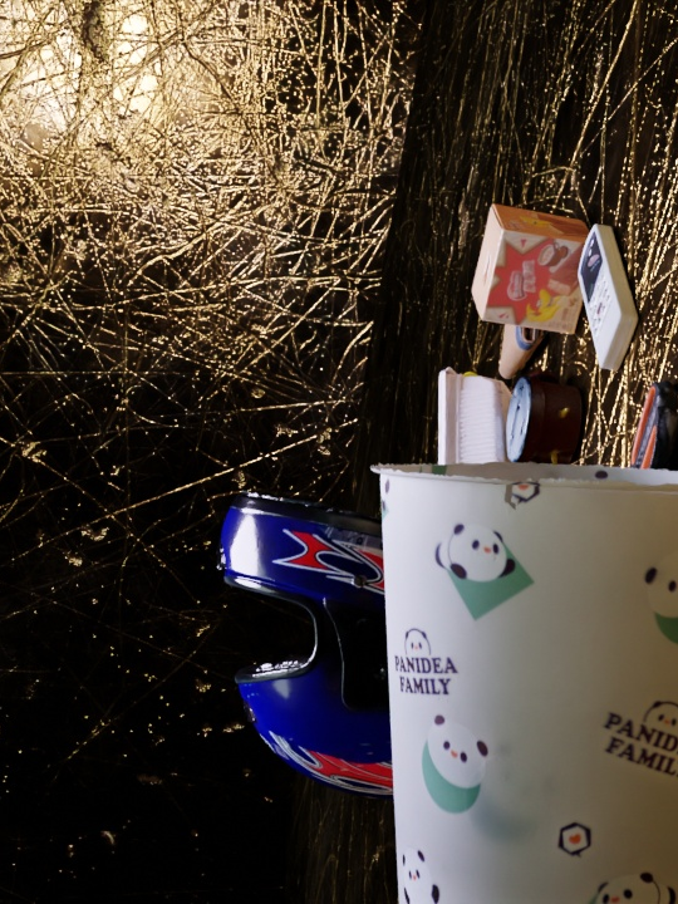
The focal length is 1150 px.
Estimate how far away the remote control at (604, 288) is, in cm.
99.2
